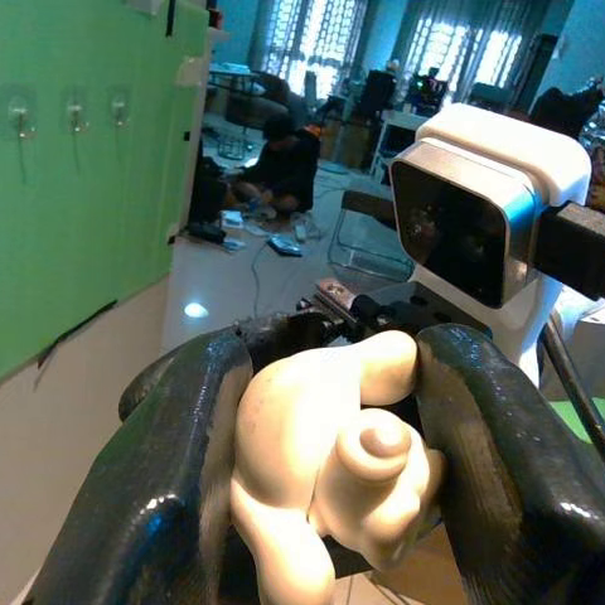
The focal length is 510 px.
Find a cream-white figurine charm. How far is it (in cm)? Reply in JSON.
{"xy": [325, 465], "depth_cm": 8.1}
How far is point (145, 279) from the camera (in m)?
0.879
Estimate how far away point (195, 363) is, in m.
0.086
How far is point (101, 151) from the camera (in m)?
0.634
